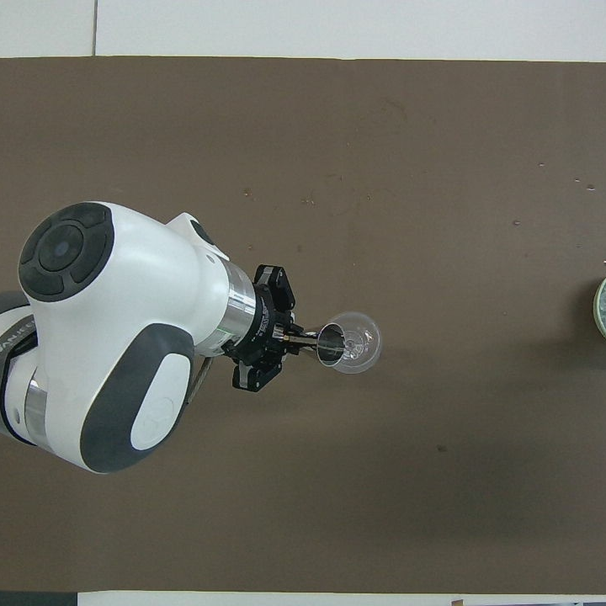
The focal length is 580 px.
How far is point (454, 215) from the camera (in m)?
0.875
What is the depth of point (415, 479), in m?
0.832
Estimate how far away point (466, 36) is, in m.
0.909
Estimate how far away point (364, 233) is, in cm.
87.0
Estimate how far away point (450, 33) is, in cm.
91.1
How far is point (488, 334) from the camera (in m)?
0.850
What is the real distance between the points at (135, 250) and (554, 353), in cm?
66.7
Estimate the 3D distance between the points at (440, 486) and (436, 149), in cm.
50.2
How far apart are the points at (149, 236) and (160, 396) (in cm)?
11.0
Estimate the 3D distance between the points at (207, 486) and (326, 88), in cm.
62.3
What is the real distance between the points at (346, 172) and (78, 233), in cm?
57.8
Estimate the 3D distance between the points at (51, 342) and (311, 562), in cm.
58.9
